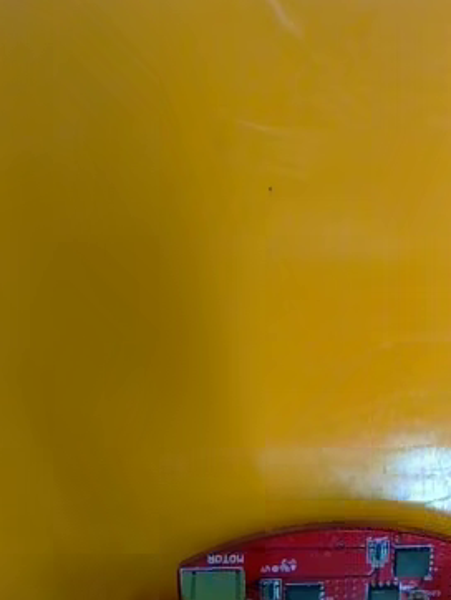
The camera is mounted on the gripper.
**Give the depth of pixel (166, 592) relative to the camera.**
0.111 m

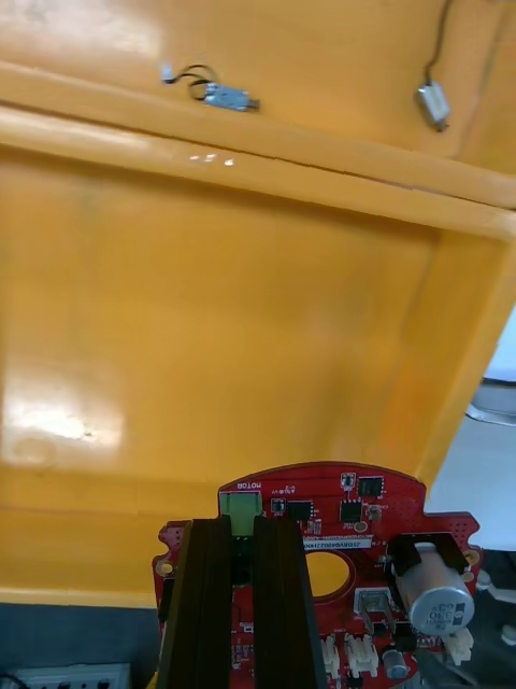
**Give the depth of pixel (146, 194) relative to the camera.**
0.249 m

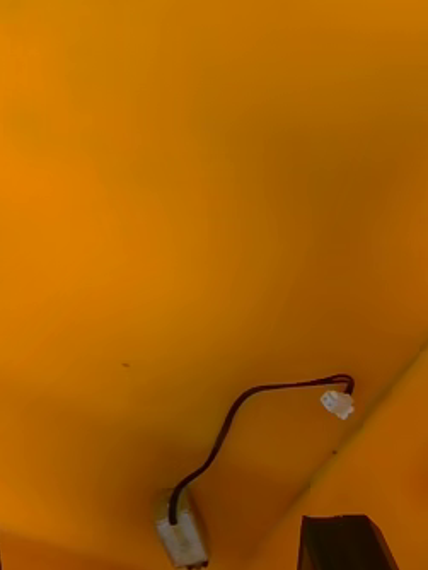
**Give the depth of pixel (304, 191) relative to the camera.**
0.152 m

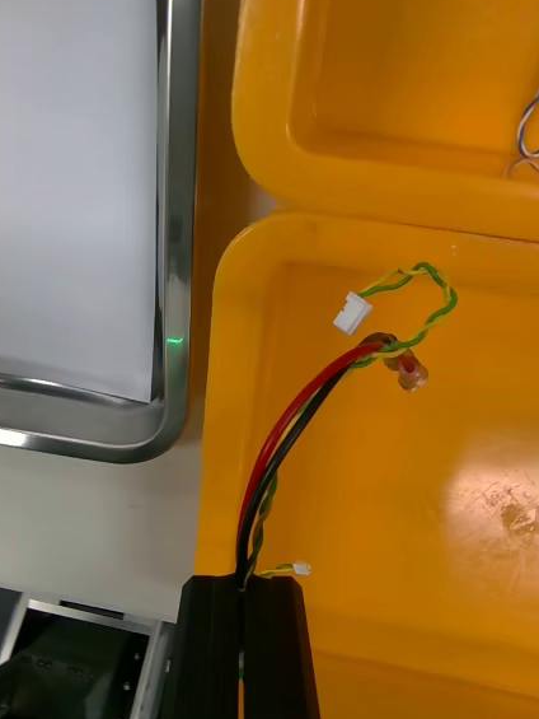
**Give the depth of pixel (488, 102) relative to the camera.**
0.183 m

